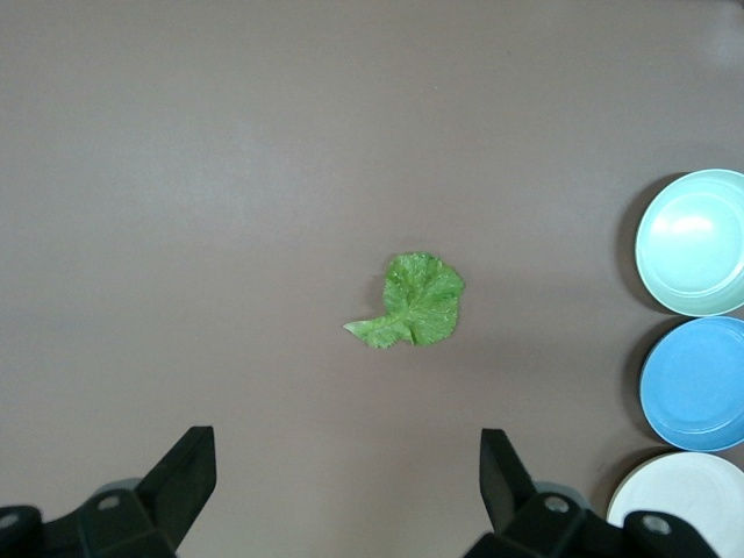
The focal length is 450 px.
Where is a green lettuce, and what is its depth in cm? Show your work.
Pixel: (422, 291)
Endpoints: (384, 348), (445, 264)
Span in the image = sqrt((445 - 384)**2 + (348 - 264)**2) = 104 px
Physical span ~ 14.3 cm
Depth = focal length * physical span / span in the image = 450 * 14.3 / 104 = 61.9 cm
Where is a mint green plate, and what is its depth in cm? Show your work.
Pixel: (691, 231)
Endpoints: (689, 173), (689, 315)
Span in the image = 315 - 173 = 142 px
Physical span ~ 19.3 cm
Depth = focal length * physical span / span in the image = 450 * 19.3 / 142 = 61.2 cm
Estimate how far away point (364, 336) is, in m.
0.628
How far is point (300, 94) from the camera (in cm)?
59.2
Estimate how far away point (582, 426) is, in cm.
65.7
